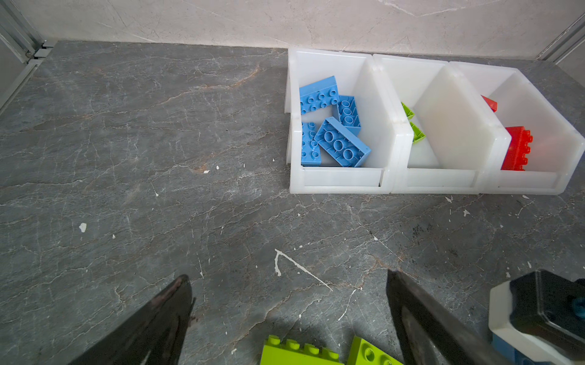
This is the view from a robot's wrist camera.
Prompt: Turning the photo 90 degrees so its right edge becomes the bottom, would the blue brick at (338, 141) be above or below the gripper?
Response: below

Prompt: Suppose a person claims the lime green brick at (279, 354) is farther from the lens than the blue brick at (338, 141). Is that person right or wrong?
Response: wrong

Prompt: Holding the blue brick at (338, 141) still, which way must the gripper be shifted, right or left as the camera sees it, to end up at the blue brick at (338, 141)?
Response: right

